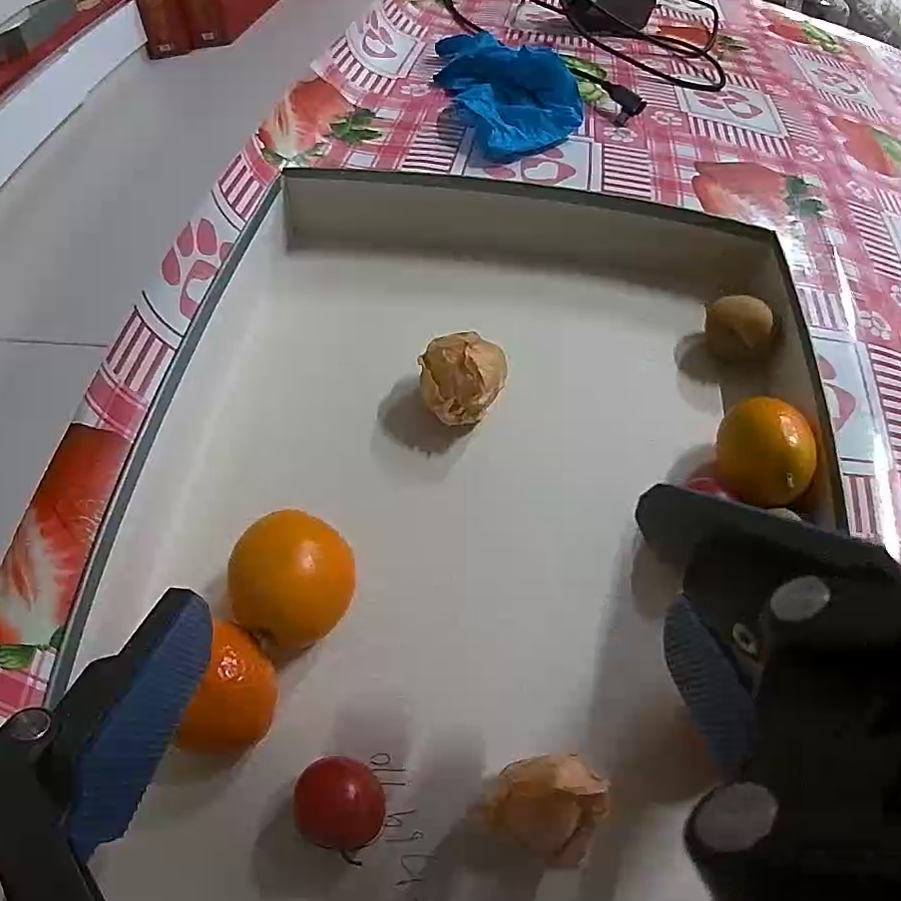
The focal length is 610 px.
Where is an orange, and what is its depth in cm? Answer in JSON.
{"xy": [292, 570], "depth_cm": 14.9}
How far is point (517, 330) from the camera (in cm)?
22.7
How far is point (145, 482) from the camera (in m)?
0.169
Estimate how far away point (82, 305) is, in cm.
102.3
